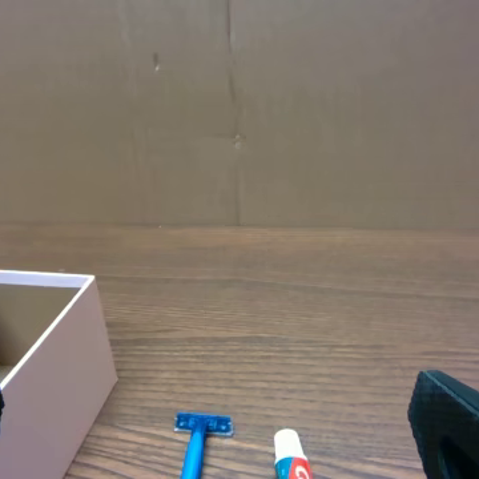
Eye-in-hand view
how far is the hand from the blue razor at pixel <201, 425> at the finger tips
(1) 13.9 inches (2) 9.3 inches (3) 31.2 inches (4) 20.8 inches
2
